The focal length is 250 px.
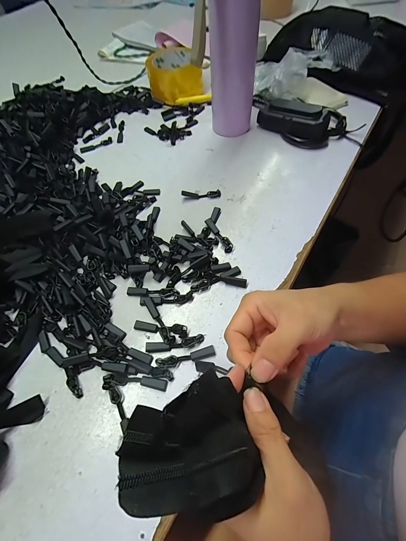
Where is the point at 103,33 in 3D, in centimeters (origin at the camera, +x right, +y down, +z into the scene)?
(-30.7, -73.4, 76.2)

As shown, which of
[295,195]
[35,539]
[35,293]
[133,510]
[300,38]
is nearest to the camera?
[133,510]

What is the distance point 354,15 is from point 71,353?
70.9 centimetres

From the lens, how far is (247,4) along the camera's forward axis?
0.277m

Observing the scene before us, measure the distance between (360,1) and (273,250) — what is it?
2.881 feet

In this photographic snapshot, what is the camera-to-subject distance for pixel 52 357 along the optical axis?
0.244m

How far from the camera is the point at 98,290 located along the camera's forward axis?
0.278 m

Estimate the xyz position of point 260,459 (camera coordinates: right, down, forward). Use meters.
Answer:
(0.034, 0.112, 0.146)

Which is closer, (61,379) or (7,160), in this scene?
(61,379)

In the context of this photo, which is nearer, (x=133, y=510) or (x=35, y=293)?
(x=133, y=510)

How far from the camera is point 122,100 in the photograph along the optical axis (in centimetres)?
46.1

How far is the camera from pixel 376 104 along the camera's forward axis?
0.427 meters

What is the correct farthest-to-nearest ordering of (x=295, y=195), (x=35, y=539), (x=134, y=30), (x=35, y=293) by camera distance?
(x=134, y=30) → (x=295, y=195) → (x=35, y=293) → (x=35, y=539)

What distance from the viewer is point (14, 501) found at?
0.193m

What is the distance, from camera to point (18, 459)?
8.17 inches

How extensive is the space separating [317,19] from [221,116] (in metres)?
0.299

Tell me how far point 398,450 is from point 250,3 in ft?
1.596

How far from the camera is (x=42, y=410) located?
8.81 inches

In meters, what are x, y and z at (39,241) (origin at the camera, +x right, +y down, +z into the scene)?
(-0.198, -0.035, 0.298)

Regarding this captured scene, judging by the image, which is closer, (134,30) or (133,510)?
(133,510)

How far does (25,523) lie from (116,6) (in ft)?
3.986

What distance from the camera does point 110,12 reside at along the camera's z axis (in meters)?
0.780

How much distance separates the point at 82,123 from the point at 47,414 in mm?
449
